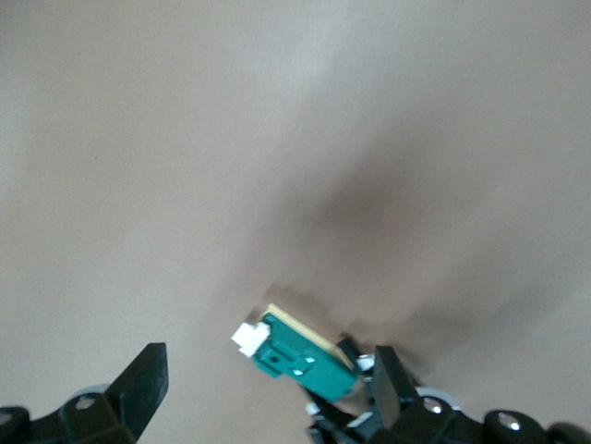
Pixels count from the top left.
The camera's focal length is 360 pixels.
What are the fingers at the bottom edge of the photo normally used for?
Grasping and holding things.

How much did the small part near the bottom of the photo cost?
I can't tell its price from the photo.

How far in the gripper's pointing direction does the point at (300, 360) lie beyond the fingertips? Report lengths in cm. No need to be exact.
18 centimeters

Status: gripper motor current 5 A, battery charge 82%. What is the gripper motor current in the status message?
5 A.

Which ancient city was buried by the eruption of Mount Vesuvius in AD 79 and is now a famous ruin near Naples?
Pompeii was buried by that eruption.

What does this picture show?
A small teal part with a white end and a cream edge is near two black gripper fingers, over a plain beige-grey surface.

